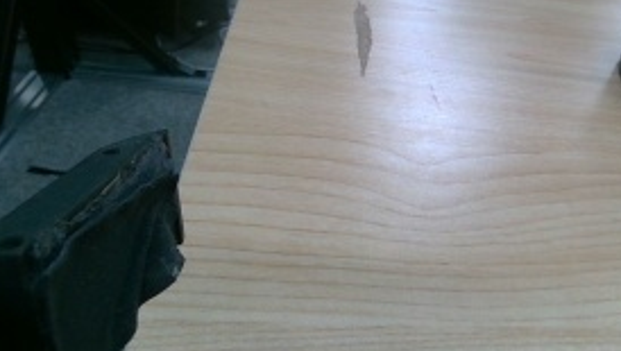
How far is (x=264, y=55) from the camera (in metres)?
0.243

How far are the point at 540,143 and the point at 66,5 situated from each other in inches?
53.85

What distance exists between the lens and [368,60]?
0.250 metres

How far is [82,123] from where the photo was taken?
3.921ft

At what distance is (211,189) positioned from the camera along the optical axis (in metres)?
0.172

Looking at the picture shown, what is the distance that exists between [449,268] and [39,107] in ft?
4.185

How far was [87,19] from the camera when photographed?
1.365 m

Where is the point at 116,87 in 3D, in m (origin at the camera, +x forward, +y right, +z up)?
(1.312, -0.490, 0.229)

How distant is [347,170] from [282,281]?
5.5cm

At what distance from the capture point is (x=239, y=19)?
0.269 m

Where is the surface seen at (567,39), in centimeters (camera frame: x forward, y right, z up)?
(29.9, 16.9, 8.9)

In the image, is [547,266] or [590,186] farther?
[590,186]

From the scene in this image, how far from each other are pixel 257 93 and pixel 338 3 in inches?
4.55

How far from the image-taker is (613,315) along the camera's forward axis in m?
0.145

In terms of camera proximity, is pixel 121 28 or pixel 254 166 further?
pixel 121 28

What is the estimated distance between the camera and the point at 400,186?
18.1 cm

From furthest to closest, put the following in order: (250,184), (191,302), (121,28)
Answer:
1. (121,28)
2. (250,184)
3. (191,302)

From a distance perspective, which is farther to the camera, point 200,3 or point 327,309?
point 200,3

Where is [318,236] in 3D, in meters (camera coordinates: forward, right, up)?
(0.160, 0.003, -0.019)

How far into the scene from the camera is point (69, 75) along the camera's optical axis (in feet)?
4.385

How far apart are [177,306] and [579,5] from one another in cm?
36.4

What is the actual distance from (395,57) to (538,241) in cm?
12.9

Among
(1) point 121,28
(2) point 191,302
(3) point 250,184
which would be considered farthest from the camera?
(1) point 121,28
